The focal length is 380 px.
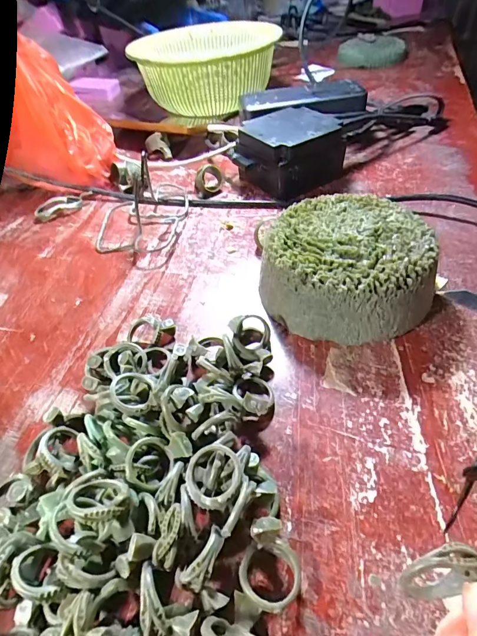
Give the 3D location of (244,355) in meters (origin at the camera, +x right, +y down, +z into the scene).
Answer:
(0.004, 0.022, 0.224)

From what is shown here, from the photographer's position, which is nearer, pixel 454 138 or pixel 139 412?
pixel 139 412

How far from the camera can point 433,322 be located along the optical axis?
233mm

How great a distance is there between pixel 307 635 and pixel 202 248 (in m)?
0.247

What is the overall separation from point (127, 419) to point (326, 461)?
0.097 meters

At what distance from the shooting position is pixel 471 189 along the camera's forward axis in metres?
0.336

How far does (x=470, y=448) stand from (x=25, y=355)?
256mm

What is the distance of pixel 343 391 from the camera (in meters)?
0.205

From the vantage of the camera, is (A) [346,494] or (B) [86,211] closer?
(A) [346,494]

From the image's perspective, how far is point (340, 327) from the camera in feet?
0.717

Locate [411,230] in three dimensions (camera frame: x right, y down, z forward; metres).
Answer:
(0.104, -0.053, 0.229)

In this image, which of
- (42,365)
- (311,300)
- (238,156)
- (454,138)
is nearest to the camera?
(311,300)

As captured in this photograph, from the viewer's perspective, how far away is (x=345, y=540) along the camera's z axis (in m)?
0.156

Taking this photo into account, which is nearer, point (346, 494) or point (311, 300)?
point (346, 494)

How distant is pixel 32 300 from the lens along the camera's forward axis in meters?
0.282

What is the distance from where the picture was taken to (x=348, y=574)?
14.8 centimetres

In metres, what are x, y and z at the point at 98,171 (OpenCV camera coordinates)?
(-0.139, -0.146, 0.379)

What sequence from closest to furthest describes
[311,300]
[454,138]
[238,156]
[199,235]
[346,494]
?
[346,494], [311,300], [199,235], [238,156], [454,138]

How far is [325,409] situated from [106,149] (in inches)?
13.19

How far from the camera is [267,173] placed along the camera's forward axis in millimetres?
352

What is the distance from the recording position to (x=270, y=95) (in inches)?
15.92

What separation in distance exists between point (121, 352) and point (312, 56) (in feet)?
2.171

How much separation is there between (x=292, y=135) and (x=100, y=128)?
19.1 cm
